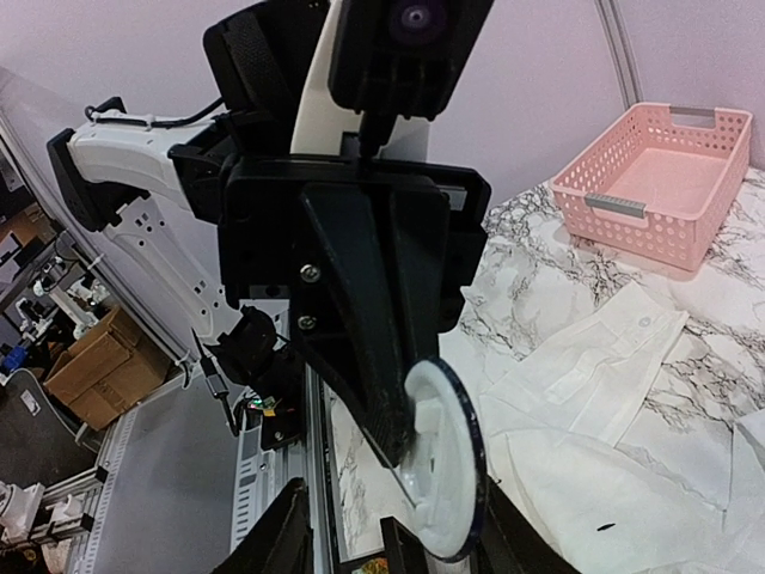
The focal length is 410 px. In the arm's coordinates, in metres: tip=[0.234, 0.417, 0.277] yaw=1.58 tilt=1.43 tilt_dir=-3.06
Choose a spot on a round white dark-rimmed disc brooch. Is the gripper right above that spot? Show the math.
Round white dark-rimmed disc brooch: pixel (440, 459)
Spot straight below the gripper: below the image
Gap right in the image ≈ 0.021 m
Gap up in the image ≈ -0.006 m (as if seen from straight overhead; perspective puts the point's pixel above the landing spot)
Image right, in the arm's axes = (cos(yaw), sin(yaw)) = (cos(1.58), sin(1.58)) = (-0.009, 1.000)
Image up, in the arm's axes = (-sin(yaw), cos(yaw)) = (-1.000, -0.009)
Move = gap right × image right + gap up × image up = 0.021 × (-0.009, 1.000) + (-0.006) × (-1.000, -0.009) = (0.006, 0.021) m
Target = tip + move = (0.234, 0.417) + (0.006, 0.021) = (0.240, 0.438) m
Distance to move = √(0.006² + 0.021²) = 0.022 m
Lined up (within 0.02 m)? 0.022 ≥ 0.02, so no
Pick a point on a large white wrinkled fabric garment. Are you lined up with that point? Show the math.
Large white wrinkled fabric garment: pixel (599, 396)
Spot straight below the gripper: below the image
Gap right in the image ≈ 0.097 m
Gap up in the image ≈ 0.166 m
Image right, in the arm's axes = (cos(yaw), sin(yaw)) = (cos(1.58), sin(1.58)) = (-0.009, 1.000)
Image up, in the arm's axes = (-sin(yaw), cos(yaw)) = (-1.000, -0.009)
Move = gap right × image right + gap up × image up = 0.097 × (-0.009, 1.000) + 0.166 × (-1.000, -0.009) = (-0.167, 0.096) m
Target = tip + move = (0.234, 0.417) + (-0.167, 0.096) = (0.067, 0.513) m
Distance to move = √((-0.167)² + 0.096²) = 0.193 m
Lined up (within 0.02 m)? 0.193 ≥ 0.02, so no
